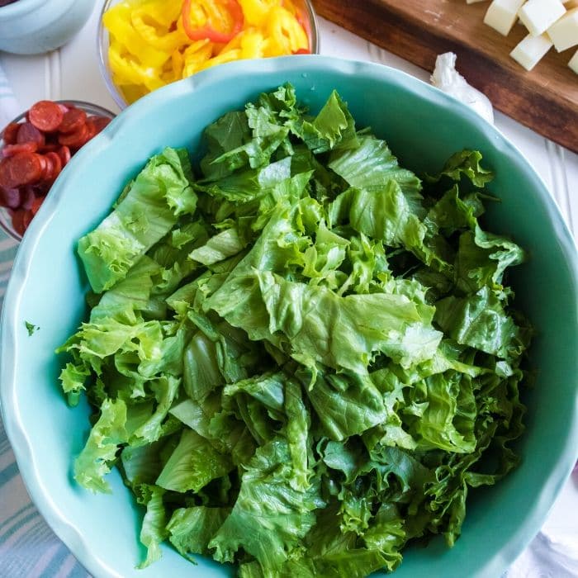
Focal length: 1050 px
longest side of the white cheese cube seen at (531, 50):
0.023 m
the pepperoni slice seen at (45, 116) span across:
0.020 m
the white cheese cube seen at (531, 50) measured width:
0.016 m
